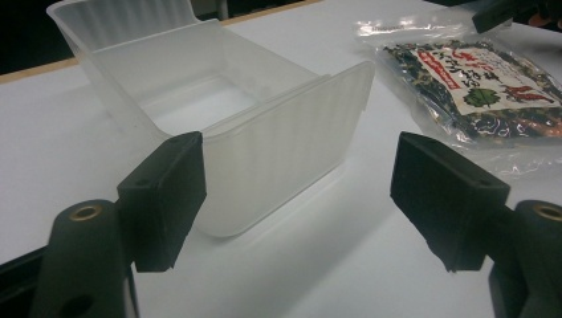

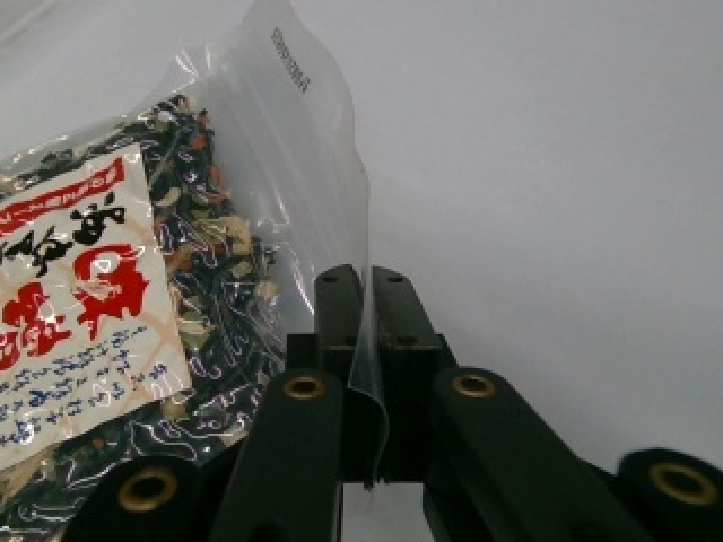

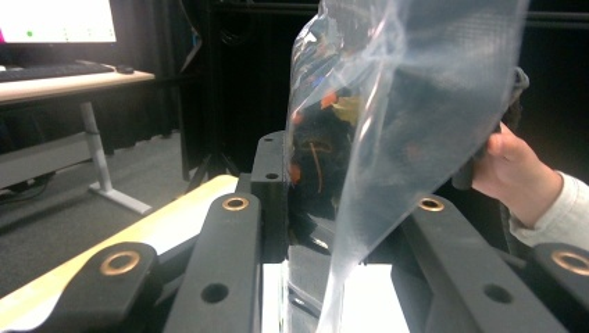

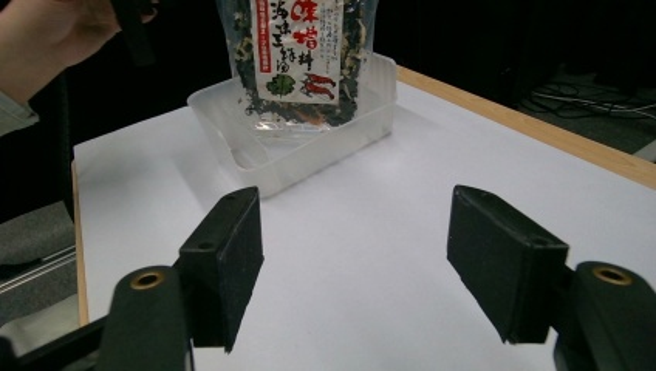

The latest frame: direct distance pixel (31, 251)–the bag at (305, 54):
59.3 in
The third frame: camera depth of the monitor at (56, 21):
52.3 in
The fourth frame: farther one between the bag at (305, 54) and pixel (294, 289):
The bag at (305, 54)
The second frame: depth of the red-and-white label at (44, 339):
5.1 in
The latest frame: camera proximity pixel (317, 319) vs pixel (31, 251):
Pixel (317, 319)
